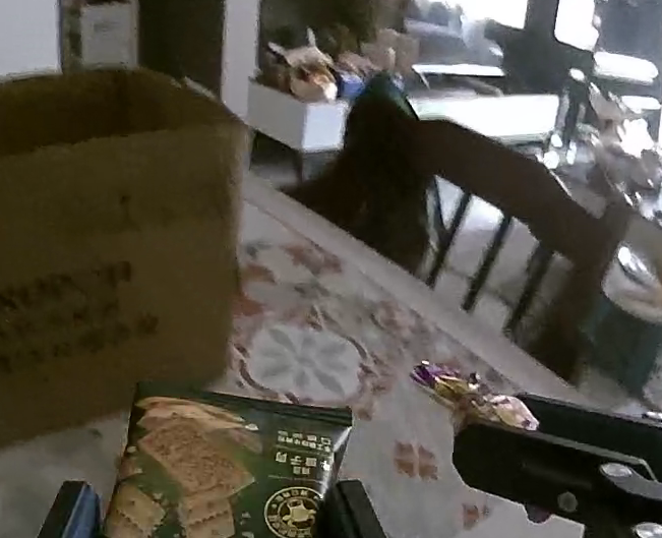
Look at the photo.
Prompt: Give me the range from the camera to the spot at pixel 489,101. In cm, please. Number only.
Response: 310.8

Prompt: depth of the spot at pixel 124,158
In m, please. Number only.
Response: 0.244

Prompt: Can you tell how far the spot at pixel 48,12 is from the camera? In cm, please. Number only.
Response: 124.6

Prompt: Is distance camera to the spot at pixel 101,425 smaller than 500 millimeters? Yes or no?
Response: Yes.

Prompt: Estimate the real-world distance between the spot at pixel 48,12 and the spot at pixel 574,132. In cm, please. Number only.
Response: 345.4

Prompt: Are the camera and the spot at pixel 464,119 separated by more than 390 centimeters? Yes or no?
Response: No.

